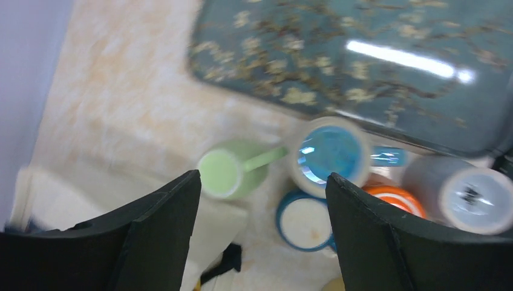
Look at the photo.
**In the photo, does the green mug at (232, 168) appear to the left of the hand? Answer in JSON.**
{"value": true}

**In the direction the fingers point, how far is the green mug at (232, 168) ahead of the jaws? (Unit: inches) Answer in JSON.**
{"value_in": 3.6}

